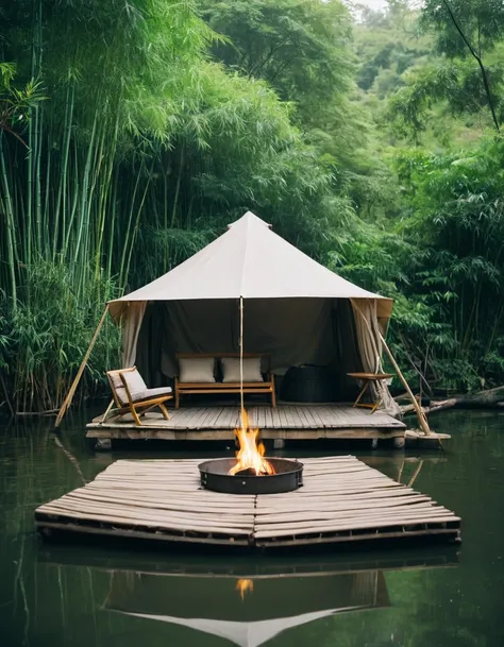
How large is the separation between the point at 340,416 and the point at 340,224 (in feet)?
16.5

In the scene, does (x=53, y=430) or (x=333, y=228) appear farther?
(x=333, y=228)

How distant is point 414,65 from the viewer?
22.4 meters

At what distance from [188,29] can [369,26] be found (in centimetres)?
2729

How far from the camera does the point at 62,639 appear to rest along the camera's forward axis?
8.95 ft

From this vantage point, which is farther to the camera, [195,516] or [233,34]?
[233,34]

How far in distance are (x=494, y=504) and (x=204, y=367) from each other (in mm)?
4006

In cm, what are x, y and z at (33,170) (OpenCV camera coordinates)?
(-218, -153, 797)

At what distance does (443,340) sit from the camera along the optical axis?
34.9 feet

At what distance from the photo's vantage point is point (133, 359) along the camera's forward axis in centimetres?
751

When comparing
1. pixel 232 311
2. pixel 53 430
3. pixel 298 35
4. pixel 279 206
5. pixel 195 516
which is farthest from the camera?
pixel 298 35

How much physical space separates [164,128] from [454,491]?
5.23m

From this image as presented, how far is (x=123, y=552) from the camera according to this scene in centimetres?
376

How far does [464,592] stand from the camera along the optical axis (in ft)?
10.4

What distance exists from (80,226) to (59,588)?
5.65 meters

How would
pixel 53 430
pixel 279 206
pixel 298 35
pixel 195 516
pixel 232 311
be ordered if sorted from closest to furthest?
1. pixel 195 516
2. pixel 53 430
3. pixel 232 311
4. pixel 279 206
5. pixel 298 35

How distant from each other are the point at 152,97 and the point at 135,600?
6220mm

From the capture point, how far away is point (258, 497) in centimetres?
428

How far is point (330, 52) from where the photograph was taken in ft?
45.6

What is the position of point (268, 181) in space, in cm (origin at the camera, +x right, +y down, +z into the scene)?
(21, -183, 1024)

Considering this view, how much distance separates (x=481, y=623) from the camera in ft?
9.36

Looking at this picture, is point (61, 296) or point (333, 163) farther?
point (333, 163)

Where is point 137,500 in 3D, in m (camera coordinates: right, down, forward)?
(-0.60, 0.93, 4.20)
